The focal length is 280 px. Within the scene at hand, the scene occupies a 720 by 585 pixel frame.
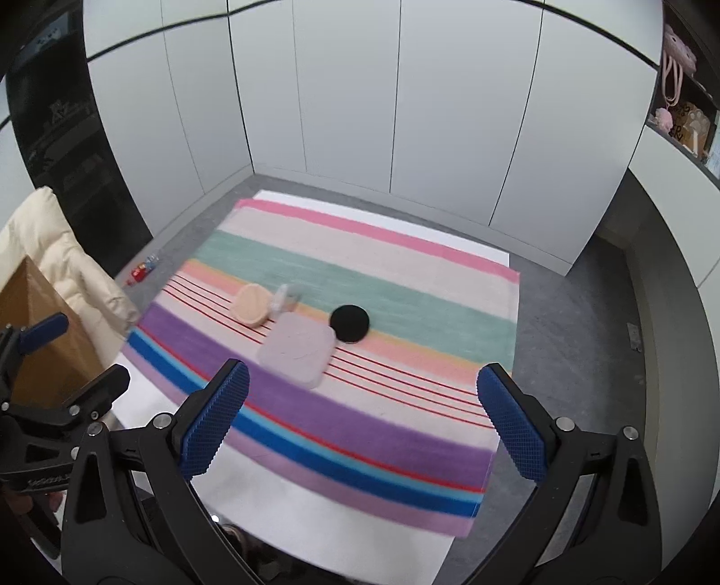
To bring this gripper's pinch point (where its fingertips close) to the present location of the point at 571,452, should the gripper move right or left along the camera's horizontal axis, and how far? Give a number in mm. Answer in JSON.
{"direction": "right", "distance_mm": 56}

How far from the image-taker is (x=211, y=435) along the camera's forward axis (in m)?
0.071

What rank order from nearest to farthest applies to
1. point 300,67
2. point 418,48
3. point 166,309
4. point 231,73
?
point 166,309 → point 418,48 → point 300,67 → point 231,73

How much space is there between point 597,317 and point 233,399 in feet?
4.459

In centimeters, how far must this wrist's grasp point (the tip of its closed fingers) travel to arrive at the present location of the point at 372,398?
20.3

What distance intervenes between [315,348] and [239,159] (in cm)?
148.0

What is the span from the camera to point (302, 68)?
91.0 centimetres

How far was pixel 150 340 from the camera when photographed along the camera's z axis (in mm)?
339

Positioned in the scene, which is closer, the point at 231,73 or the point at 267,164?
the point at 231,73

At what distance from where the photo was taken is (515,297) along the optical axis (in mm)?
398

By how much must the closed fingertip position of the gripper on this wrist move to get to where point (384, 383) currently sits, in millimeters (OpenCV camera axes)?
(28, 83, 189)

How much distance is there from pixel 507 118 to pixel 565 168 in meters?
0.278

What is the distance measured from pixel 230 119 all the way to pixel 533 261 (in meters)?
1.684

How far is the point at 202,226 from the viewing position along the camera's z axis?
4.019 feet

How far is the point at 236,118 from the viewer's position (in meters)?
1.214

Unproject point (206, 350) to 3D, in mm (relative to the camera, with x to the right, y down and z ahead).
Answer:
(-217, 93, 338)

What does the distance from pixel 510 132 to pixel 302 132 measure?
0.926 metres

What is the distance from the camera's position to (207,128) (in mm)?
1087

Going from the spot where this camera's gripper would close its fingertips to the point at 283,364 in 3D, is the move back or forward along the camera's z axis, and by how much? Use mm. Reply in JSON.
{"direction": "forward", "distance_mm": 177}

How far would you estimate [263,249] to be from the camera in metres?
0.461

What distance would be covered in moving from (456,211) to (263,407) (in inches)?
42.53

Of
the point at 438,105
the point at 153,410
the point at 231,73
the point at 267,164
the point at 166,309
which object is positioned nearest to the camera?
the point at 153,410

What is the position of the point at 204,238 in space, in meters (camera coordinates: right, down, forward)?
(-0.752, -0.218, 1.169)

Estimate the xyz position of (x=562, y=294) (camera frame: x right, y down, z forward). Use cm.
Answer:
(87.1, 4.5, 97.1)

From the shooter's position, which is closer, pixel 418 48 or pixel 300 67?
pixel 418 48

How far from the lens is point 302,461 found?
0.841ft

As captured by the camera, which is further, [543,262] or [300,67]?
[543,262]
